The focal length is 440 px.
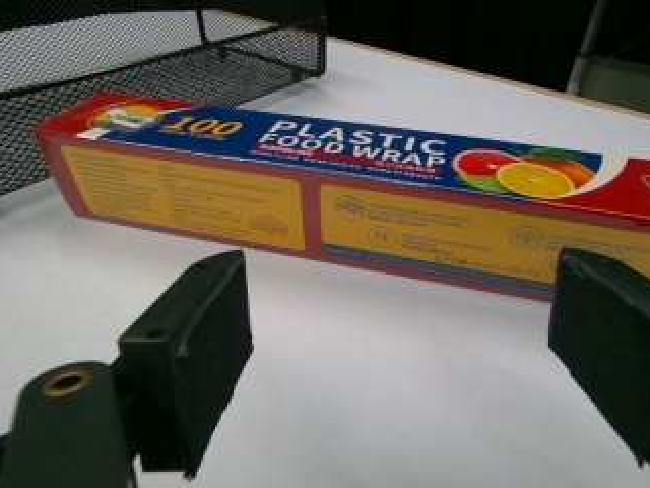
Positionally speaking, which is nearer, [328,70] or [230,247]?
[230,247]

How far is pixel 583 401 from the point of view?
0.537ft

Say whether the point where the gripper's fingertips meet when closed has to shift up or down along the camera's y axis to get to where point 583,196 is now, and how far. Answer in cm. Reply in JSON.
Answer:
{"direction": "up", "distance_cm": 2.8}

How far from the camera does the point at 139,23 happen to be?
0.568 meters

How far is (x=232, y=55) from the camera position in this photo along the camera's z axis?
32.5 cm

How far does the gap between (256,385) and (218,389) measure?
0.311 ft

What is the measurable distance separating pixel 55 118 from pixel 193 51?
0.345 feet

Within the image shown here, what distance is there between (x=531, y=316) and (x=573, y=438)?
0.191ft

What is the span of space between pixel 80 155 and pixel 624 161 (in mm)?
257

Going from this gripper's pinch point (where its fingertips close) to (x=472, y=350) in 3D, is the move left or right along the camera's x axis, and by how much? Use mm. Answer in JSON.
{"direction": "right", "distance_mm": 45}

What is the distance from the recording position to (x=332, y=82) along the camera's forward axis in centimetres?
41.8

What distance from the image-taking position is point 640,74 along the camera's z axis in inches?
55.77

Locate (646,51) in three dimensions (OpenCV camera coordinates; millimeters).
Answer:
(1099, -656, 1412)

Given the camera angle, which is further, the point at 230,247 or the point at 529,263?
the point at 230,247

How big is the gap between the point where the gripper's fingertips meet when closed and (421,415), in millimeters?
77

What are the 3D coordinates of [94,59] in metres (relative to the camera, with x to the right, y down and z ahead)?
(-0.231, -0.185, 0.462)

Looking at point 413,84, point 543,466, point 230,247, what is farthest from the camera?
point 413,84

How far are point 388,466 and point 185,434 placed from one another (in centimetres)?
10.1

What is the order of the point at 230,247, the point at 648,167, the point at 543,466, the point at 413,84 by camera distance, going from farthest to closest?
the point at 413,84 > the point at 230,247 > the point at 648,167 > the point at 543,466

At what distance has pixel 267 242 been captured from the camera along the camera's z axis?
22.6 centimetres

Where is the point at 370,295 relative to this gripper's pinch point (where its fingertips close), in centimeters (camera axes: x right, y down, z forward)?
(0.4, 1.6, 9.7)

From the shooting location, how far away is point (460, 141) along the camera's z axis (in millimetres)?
205

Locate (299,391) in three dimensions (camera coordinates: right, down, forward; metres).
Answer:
(-0.009, 0.057, 0.171)

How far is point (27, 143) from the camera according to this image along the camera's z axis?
0.251 m

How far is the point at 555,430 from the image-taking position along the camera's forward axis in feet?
0.512

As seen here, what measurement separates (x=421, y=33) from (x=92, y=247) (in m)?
1.770

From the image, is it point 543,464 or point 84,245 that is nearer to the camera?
point 543,464
